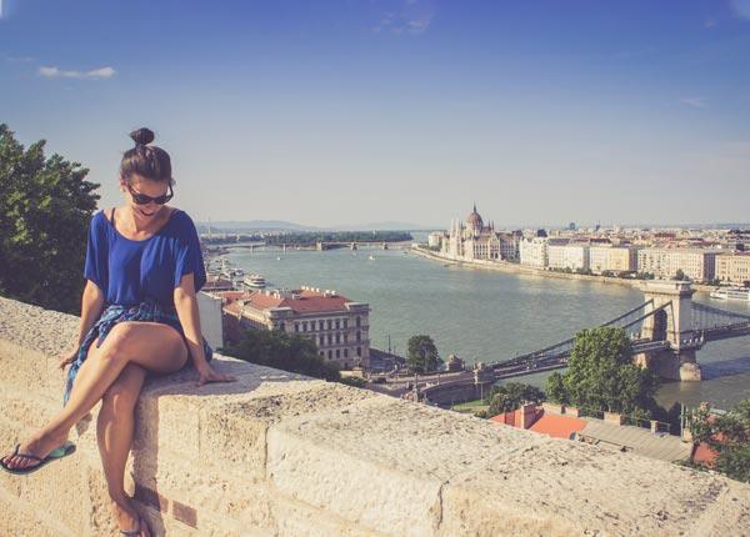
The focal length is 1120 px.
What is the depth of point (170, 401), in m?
3.616
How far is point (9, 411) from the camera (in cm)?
368.1
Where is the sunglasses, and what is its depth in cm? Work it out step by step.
Location: (149, 199)
Opposite edges: (130, 194), (171, 197)
Size in the image = √((171 − 130)² + (197 − 194)²) = 41 px
True size ≈ 13.5 cm
Depth = focal length × true size / size in the image = 1120 × 13.5 / 41 = 368.8 cm
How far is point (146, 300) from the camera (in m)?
3.658
